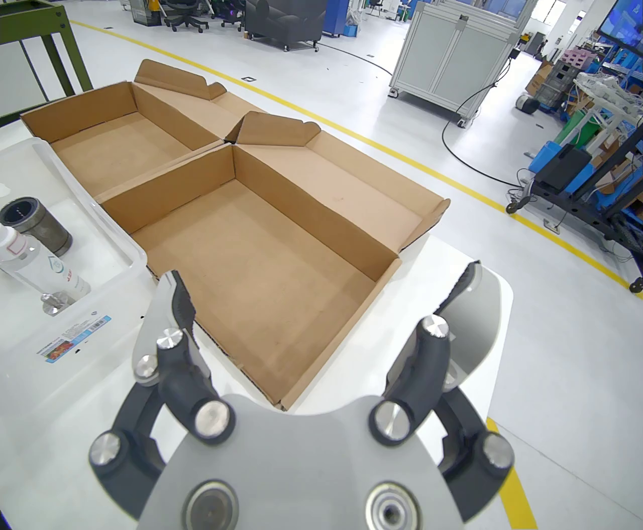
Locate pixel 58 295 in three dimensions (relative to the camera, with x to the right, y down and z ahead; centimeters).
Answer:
(-27.2, 4.4, 24.0)

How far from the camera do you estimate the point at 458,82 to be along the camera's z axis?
215.3cm

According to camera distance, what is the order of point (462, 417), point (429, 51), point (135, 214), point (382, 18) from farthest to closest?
1. point (382, 18)
2. point (429, 51)
3. point (135, 214)
4. point (462, 417)

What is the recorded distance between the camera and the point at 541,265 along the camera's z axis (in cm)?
137.1

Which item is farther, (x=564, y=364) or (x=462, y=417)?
(x=564, y=364)

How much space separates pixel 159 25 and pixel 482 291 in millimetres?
5097

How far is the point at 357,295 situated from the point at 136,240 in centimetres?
32.8

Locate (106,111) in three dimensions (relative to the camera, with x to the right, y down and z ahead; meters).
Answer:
(-0.440, -0.307, 0.483)

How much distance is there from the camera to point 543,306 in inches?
46.43

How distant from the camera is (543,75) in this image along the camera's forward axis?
10.581ft

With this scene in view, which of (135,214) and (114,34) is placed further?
(114,34)

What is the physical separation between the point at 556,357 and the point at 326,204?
1406 millimetres

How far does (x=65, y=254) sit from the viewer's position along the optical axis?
12.48 inches

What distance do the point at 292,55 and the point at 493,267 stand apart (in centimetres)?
342.5

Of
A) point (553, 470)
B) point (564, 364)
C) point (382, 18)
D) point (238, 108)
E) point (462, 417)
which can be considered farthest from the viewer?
point (382, 18)

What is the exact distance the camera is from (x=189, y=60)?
7.860 feet

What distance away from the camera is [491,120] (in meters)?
2.664

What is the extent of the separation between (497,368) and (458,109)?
279.8 centimetres

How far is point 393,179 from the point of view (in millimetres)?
506

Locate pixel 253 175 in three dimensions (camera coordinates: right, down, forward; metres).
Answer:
(-0.102, -0.134, 0.408)

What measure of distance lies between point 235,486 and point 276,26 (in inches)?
165.34

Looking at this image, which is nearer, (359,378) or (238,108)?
(359,378)

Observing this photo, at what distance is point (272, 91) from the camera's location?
2.187 m
